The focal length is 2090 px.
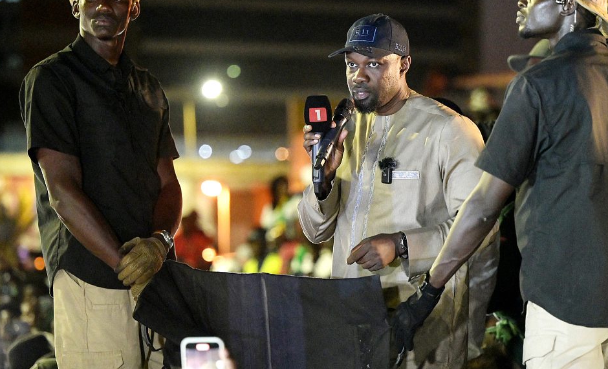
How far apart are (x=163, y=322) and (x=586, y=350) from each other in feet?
7.72

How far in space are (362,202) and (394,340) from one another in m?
1.41

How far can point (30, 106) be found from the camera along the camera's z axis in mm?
10063

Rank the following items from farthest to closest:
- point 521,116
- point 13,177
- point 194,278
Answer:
point 13,177 → point 194,278 → point 521,116

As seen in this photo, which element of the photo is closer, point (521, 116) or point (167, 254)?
point (521, 116)

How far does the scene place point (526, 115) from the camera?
7.42 meters

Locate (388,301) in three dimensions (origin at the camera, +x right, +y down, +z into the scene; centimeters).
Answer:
(40, 55, 979)

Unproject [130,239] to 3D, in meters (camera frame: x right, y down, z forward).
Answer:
(-0.84, 0.27, 10.11)

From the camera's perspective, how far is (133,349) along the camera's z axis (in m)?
10.1

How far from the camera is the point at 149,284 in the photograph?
9203 mm

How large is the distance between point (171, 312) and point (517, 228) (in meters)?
2.00

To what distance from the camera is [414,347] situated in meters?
9.57

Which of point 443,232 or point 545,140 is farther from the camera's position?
point 443,232

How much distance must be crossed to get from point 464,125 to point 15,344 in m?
5.81

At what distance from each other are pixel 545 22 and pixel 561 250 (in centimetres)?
103

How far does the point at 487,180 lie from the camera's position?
7.58 metres

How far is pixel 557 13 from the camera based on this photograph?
785 centimetres

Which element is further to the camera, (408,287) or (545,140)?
(408,287)

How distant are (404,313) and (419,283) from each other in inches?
37.8

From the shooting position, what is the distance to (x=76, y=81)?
1020 centimetres

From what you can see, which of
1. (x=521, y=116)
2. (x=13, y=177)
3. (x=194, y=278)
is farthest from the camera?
(x=13, y=177)

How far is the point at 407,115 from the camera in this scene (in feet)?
32.8

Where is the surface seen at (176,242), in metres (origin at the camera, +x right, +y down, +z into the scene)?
(-1.79, 0.81, 29.45)
